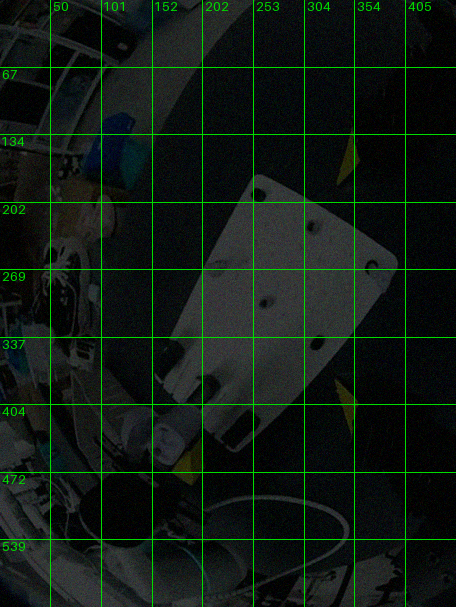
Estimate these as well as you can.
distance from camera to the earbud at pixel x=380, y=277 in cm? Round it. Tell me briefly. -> Roughly 15 centimeters.
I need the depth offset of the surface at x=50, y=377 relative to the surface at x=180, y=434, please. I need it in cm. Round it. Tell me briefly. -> Around 121 centimeters deeper.
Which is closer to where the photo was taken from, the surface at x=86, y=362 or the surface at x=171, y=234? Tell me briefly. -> Closer: the surface at x=171, y=234
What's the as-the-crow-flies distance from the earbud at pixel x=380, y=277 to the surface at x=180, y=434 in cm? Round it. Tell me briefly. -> About 17 centimeters, straight-line.
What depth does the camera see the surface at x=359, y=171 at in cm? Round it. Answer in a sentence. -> It's roughly 7 centimeters from the lens.
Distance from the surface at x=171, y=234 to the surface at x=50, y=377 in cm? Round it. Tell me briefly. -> Estimated: 169 centimeters.
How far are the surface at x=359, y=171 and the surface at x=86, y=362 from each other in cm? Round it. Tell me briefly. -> About 101 centimeters, straight-line.
